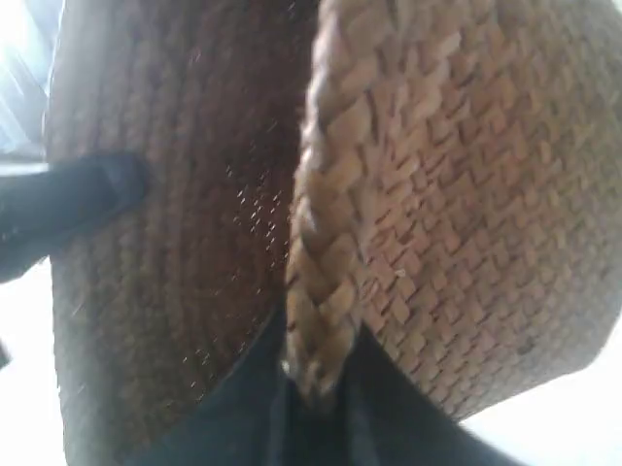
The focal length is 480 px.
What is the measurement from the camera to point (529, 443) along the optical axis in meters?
0.436

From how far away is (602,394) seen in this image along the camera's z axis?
0.457 m

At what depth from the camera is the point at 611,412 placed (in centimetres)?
44.0

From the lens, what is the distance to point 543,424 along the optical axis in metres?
0.447

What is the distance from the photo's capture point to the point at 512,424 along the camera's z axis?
45.4cm

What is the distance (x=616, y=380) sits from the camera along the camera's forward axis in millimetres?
466

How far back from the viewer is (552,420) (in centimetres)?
44.8

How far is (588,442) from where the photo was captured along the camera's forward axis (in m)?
0.423

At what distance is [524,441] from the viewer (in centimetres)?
43.9
